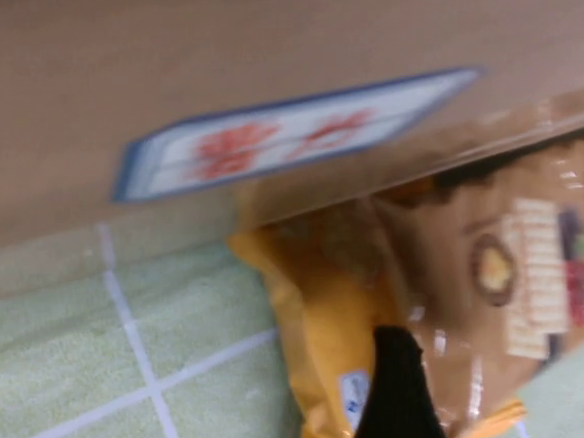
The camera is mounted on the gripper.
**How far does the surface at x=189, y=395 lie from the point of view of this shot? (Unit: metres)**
Around 0.178 metres.

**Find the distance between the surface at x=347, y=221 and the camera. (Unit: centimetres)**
I'd estimate 16.1 centimetres.

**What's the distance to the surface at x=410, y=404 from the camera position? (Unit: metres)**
It's 0.084 metres away.

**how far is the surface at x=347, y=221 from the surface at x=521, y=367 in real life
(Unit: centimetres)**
It comes to 6.1 centimetres.

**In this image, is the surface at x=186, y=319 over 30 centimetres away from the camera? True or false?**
False.

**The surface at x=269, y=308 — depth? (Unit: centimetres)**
Around 19.0 centimetres.

